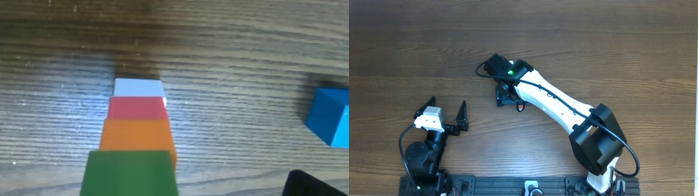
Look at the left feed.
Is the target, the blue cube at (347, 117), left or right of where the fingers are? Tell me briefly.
right

